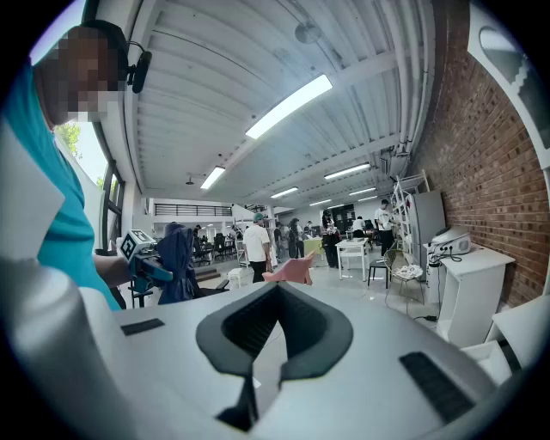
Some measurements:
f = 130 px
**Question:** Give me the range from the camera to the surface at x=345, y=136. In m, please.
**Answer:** About 2.201 metres

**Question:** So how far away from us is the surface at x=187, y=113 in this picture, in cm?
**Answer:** About 130.0 centimetres

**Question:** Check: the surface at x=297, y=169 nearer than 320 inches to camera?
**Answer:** Yes

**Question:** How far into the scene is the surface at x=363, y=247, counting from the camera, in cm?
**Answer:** About 222.1 centimetres

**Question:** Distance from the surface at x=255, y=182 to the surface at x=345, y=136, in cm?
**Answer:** About 286.6 centimetres

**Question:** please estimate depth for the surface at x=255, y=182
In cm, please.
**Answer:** About 413.7 centimetres

